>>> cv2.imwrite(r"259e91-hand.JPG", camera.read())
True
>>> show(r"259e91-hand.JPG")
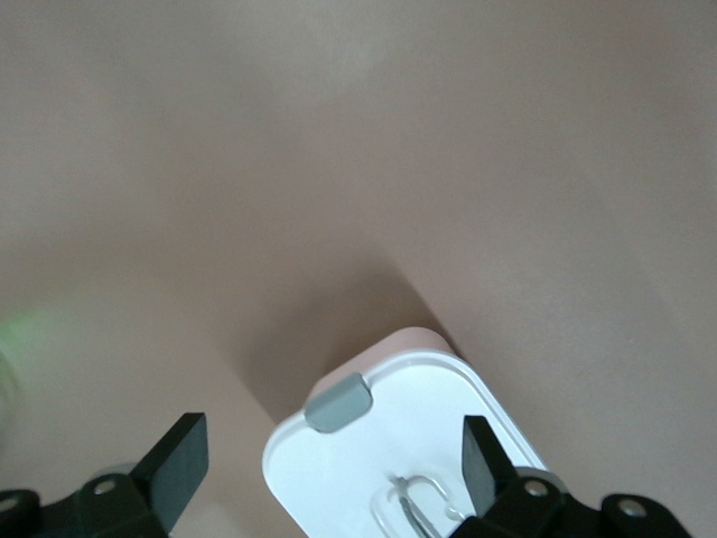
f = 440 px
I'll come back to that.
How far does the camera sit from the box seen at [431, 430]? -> 39 cm
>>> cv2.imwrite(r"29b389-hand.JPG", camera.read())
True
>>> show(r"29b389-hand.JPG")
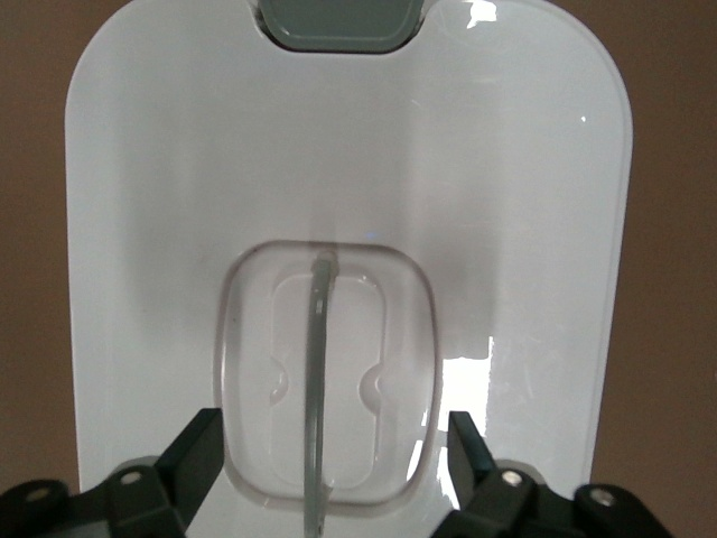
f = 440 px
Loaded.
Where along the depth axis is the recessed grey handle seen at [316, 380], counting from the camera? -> 19 cm
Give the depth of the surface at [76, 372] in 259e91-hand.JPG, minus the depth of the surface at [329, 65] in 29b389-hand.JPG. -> 42 cm
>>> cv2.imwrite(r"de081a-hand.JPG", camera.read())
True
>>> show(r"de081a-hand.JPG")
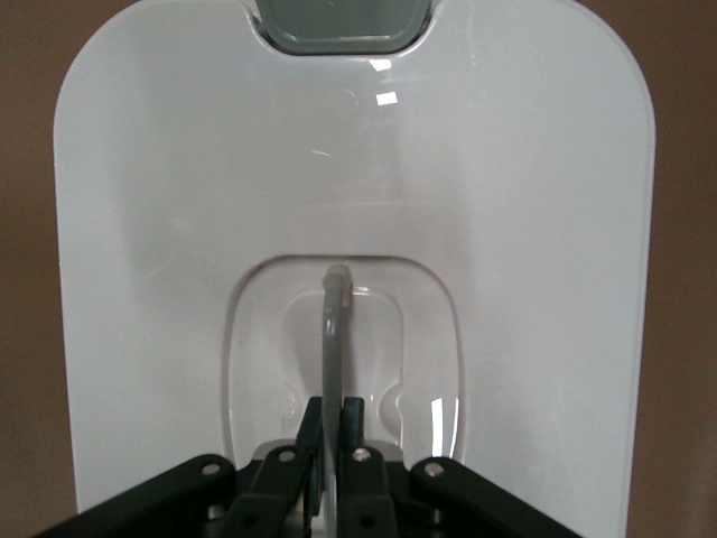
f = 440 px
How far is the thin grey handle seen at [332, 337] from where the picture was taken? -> 16 cm
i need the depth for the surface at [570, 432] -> 17 cm
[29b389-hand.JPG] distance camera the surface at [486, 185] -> 17 cm
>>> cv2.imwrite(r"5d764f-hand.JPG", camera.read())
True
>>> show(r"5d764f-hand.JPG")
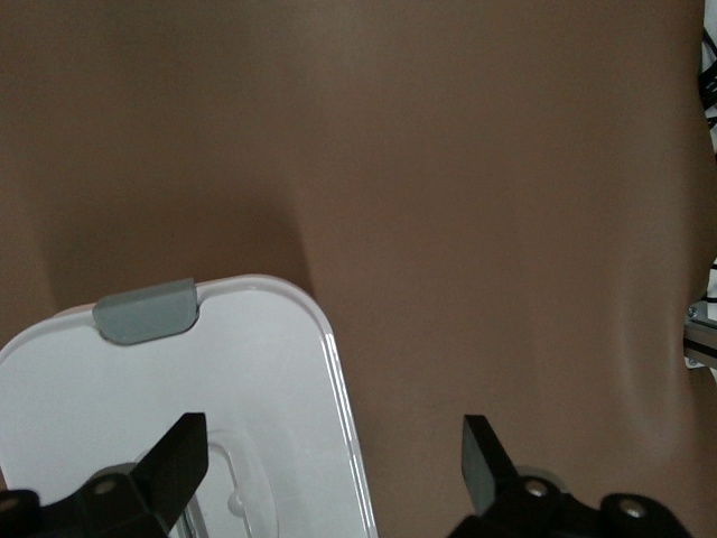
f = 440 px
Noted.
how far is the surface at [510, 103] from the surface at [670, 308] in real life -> 30 cm
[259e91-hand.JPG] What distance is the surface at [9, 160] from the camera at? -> 52 cm
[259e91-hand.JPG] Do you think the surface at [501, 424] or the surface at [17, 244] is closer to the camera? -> The surface at [501, 424]
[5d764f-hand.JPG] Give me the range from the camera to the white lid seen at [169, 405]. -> 31 cm
